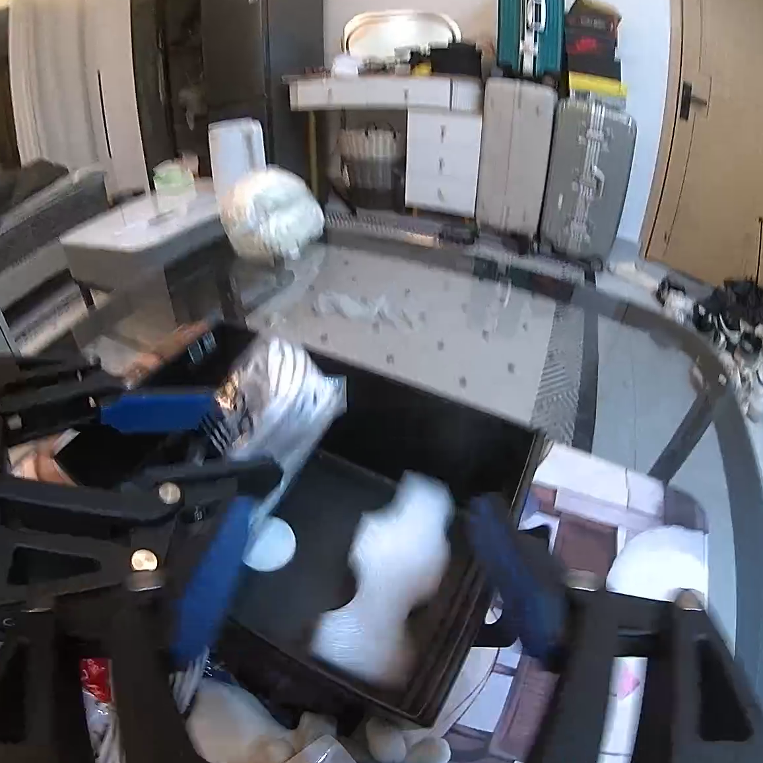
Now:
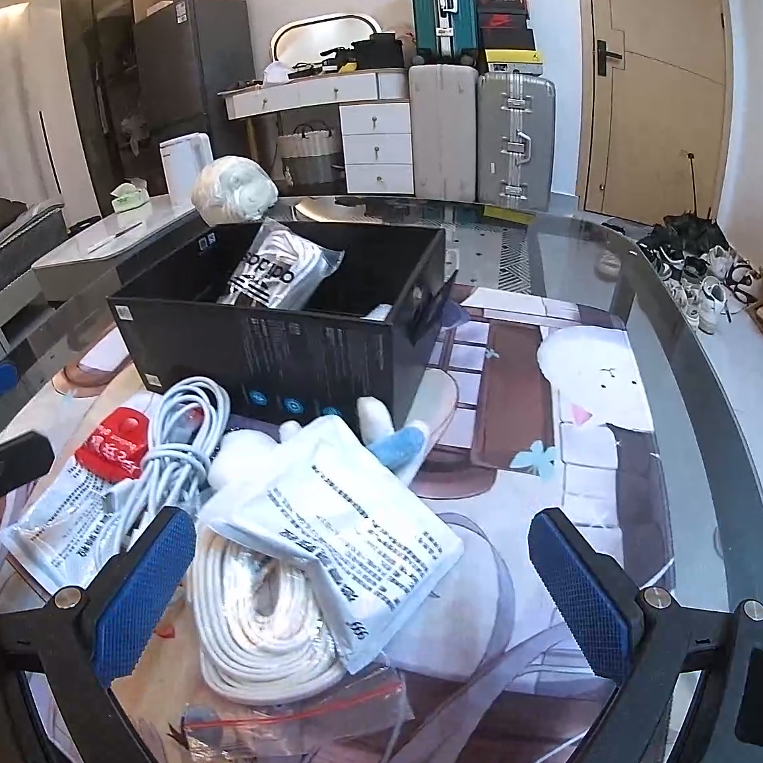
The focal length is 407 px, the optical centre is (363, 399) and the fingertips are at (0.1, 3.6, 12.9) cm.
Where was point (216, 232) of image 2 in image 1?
[216, 331]
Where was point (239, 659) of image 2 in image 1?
out of view
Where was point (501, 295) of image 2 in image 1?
[578, 466]
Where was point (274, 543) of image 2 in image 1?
out of view
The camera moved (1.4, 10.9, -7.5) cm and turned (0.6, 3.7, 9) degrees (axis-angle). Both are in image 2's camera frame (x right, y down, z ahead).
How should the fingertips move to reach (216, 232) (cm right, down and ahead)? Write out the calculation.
In image 1: (216, 331)
Lens distortion: too large to triangulate
Estimated depth ~ 28.0 cm
Right of the camera ~ -11.4 cm
Down from the camera ~ -13.0 cm
Offset = (right, down, depth) - fingertips = (-11.4, -13.0, 28.0) - (0.1, 3.6, 12.9) = (-11.5, -16.6, 15.1) cm
Between the fingers? no
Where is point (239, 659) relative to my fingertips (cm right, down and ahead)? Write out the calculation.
In image 1: out of view, so can't triangulate
Estimated depth ~ 11.3 cm
Right of the camera ~ -4.2 cm
Down from the camera ~ 8.8 cm
Offset = (right, down, depth) - fingertips = (-4.2, 8.8, 11.3) - (0.1, 3.6, 12.9) = (-4.3, 5.2, -1.6) cm
Between the fingers? no
